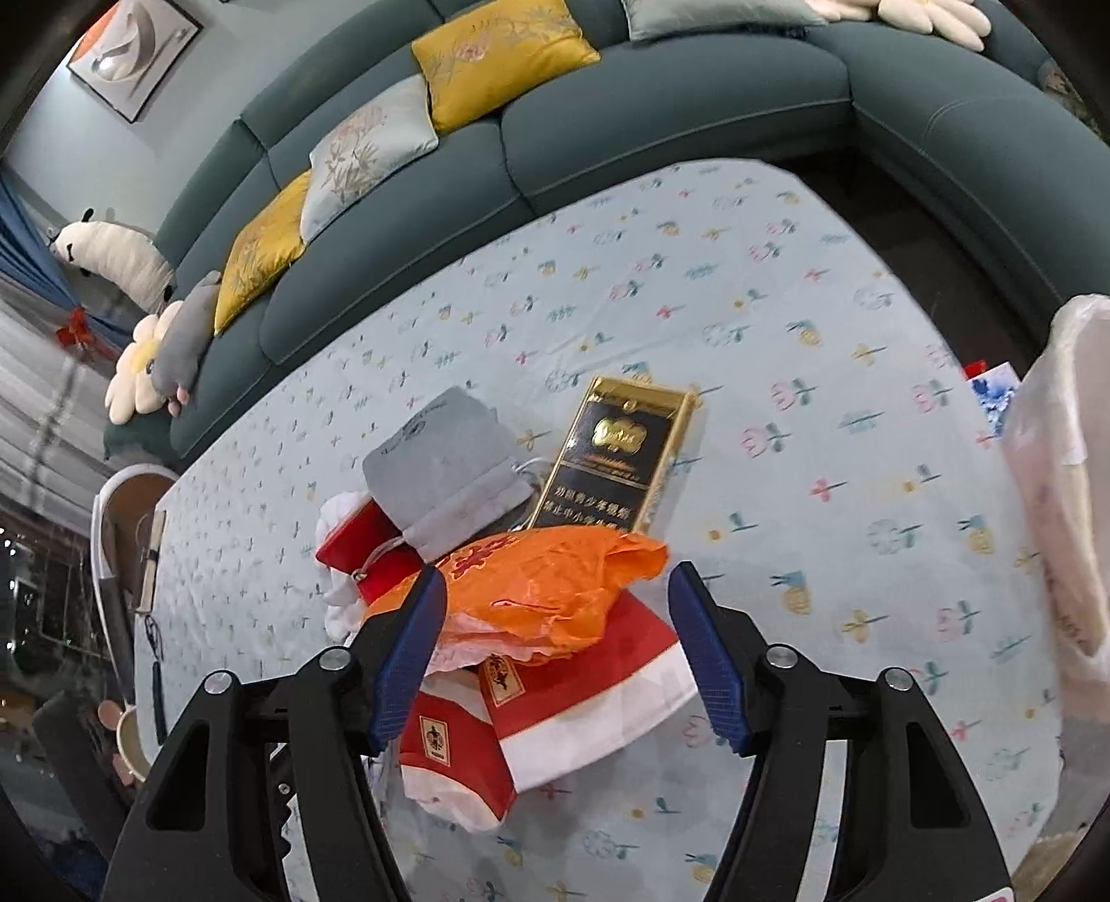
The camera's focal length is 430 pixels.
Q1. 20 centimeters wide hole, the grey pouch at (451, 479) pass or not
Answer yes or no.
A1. Yes

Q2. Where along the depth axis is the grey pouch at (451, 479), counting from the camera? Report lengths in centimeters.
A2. 21.6 centimeters or so.

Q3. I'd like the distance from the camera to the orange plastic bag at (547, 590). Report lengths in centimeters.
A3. Its depth is about 12.2 centimeters.

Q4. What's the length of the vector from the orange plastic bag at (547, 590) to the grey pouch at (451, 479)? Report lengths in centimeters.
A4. About 11.1 centimeters apart.

